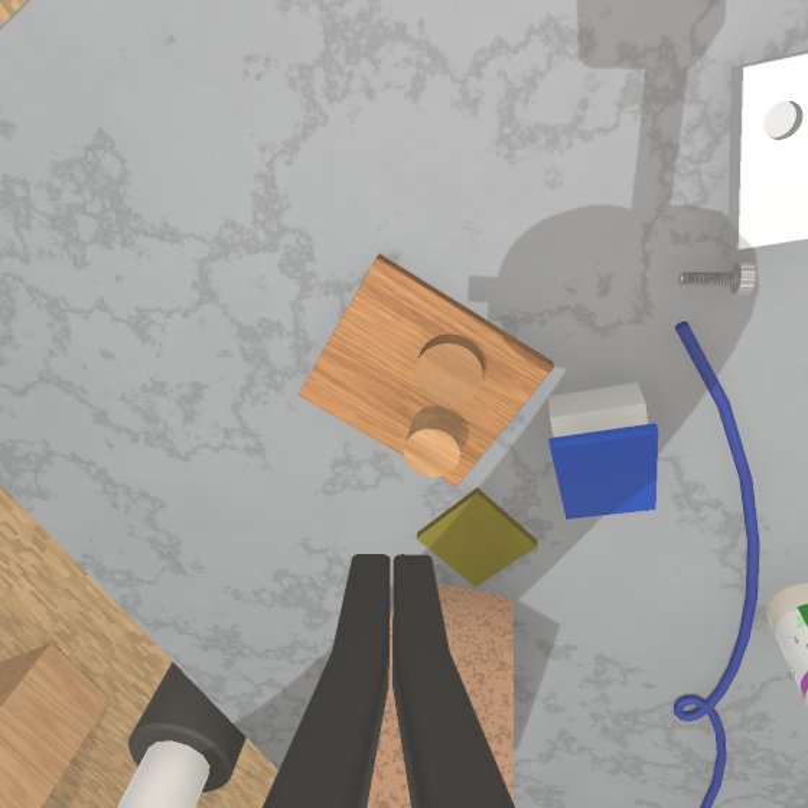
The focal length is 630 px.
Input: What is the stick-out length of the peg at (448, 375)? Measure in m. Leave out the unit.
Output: 0.012
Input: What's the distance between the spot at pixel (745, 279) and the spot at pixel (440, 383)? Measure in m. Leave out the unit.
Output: 0.145
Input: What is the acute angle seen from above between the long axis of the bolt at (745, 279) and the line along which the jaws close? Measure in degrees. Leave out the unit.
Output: 3
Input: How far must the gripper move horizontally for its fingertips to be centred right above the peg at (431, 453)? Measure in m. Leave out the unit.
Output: 0.070
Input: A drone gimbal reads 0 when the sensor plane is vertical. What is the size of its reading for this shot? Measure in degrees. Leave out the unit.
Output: 60
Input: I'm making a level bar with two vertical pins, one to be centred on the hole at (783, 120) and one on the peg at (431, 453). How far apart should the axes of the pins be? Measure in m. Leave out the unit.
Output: 0.206
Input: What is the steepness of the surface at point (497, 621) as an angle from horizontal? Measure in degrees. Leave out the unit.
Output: 90
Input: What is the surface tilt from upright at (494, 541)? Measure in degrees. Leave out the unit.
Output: 90
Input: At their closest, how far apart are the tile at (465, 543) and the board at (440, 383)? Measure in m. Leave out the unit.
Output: 0.011
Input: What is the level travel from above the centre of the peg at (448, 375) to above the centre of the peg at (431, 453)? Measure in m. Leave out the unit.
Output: 0.040
